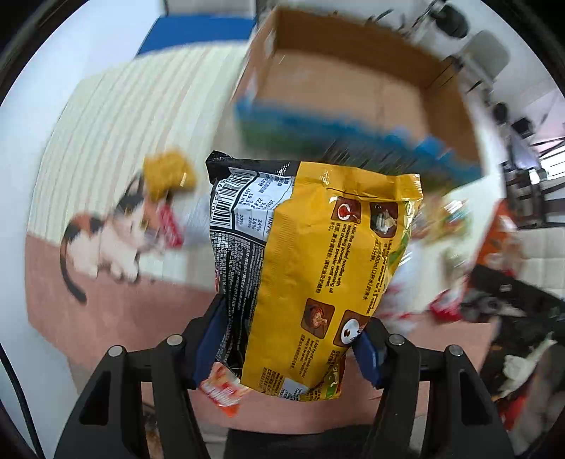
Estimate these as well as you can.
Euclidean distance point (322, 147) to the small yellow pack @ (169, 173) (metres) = 0.203
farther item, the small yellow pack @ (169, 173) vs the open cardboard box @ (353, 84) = open cardboard box
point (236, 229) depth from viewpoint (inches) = 4.1
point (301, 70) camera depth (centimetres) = 29.7
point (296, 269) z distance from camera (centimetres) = 9.4
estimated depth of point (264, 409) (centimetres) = 22.9
